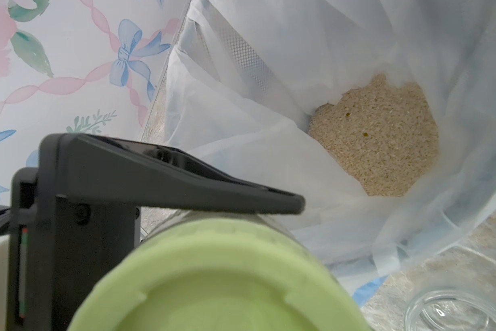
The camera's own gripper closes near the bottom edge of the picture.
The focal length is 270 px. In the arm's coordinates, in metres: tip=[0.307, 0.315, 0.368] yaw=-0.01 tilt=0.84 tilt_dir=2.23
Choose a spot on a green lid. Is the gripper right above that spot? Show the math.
Green lid: pixel (219, 327)
Where the gripper would land: (368, 241)
Offset right in the picture ≈ 0.020 m (as if seen from straight overhead; perspective puts the point's pixel left of the landing spot)
Offset up in the picture ≈ 0.011 m (as if seen from straight overhead; perspective puts the point's pixel below the landing spot)
Picture right, in the arm's axes = (cos(yaw), sin(yaw)) = (cos(-0.01), sin(-0.01)) = (1.000, -0.010)
Picture up, in the arm's axes = (-sin(yaw), cos(yaw)) = (0.010, 1.000)
Move = offset right × picture right + offset up × picture up = 0.020 × (1.000, -0.010) + 0.011 × (0.010, 1.000) = (0.020, 0.011) m
New position = tip + move = (0.307, 0.315) + (0.020, 0.011) = (0.327, 0.326) m
Distance to move = √(0.020² + 0.011²) = 0.023 m
Lined up (within 0.02 m)? 0.023 ≥ 0.02, so no
